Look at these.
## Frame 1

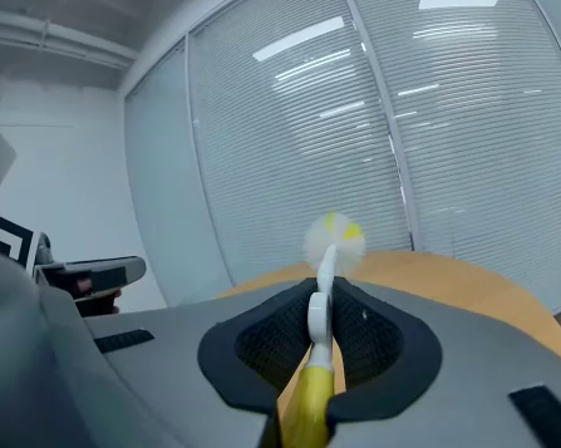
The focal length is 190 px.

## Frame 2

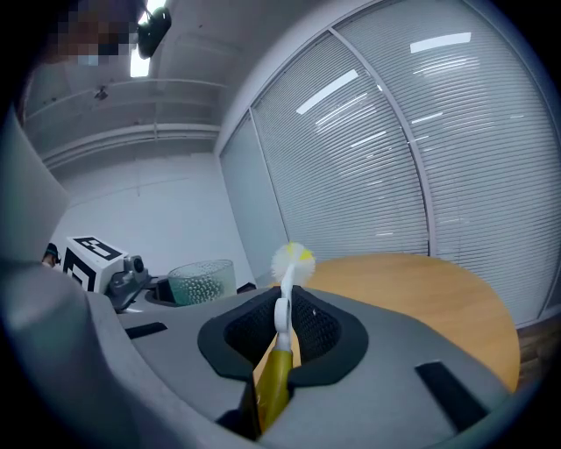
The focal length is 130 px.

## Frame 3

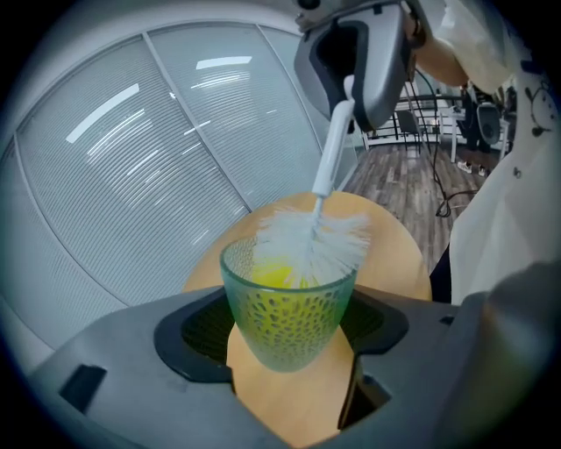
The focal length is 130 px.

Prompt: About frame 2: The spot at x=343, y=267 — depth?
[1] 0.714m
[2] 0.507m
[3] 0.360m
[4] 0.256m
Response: 1

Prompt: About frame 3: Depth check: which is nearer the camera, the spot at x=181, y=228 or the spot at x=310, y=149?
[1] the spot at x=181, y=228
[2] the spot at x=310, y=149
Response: 1

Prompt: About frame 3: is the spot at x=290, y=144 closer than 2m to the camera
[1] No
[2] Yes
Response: 2

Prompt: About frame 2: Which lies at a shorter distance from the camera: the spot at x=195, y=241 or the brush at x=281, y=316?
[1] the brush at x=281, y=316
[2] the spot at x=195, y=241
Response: 1

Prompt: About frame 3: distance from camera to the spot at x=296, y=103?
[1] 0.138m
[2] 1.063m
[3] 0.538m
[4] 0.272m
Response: 2

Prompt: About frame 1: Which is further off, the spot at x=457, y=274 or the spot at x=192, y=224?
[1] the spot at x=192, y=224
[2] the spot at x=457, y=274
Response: 1

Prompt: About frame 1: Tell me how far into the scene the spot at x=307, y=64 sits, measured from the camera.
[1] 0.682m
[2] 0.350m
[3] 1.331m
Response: 1

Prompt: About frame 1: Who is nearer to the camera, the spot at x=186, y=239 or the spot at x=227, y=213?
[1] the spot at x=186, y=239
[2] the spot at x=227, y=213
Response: 2

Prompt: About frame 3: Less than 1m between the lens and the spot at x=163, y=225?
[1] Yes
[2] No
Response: 1

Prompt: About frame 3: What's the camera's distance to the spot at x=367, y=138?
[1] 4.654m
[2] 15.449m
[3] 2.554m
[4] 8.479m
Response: 3

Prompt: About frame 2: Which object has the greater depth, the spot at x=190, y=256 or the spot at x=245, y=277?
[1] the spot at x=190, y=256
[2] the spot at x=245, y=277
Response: 2

